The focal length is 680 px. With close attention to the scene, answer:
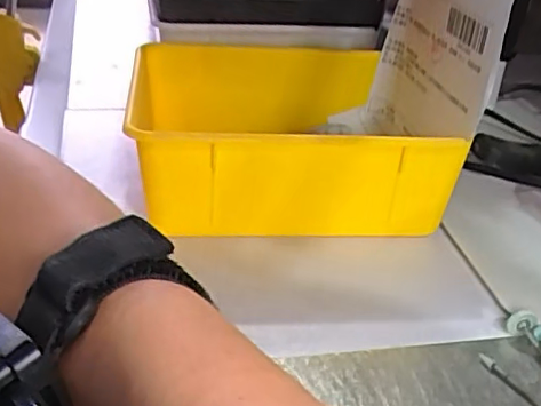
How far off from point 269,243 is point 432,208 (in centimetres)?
9.0

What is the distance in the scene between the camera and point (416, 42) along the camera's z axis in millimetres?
436

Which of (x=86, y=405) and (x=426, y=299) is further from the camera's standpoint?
(x=426, y=299)

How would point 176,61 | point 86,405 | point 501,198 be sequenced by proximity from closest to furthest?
point 86,405
point 501,198
point 176,61

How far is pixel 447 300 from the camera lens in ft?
1.070

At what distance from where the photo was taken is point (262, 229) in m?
0.363

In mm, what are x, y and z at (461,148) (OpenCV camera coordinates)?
(95, -27, 339)

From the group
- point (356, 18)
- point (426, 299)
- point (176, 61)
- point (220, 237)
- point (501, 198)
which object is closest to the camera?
point (426, 299)

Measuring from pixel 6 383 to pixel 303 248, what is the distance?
0.205 m

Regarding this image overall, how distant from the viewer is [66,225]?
0.744 feet

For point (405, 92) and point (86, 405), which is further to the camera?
point (405, 92)

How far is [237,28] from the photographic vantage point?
0.506 m

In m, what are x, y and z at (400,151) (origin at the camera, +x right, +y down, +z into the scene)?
(0.064, -0.025, 0.333)

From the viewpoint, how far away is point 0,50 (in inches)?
26.84

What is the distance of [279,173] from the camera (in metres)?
0.339

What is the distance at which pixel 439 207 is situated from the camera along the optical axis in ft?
1.201

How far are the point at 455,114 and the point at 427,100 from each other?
39mm

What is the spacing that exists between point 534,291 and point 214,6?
301 mm

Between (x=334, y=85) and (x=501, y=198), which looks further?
(x=334, y=85)

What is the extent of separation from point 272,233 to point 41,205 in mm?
153

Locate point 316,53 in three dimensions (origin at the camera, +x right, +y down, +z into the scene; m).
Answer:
(0.030, -0.098, 0.453)

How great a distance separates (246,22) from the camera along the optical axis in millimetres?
501

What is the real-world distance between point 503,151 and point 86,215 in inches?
11.85
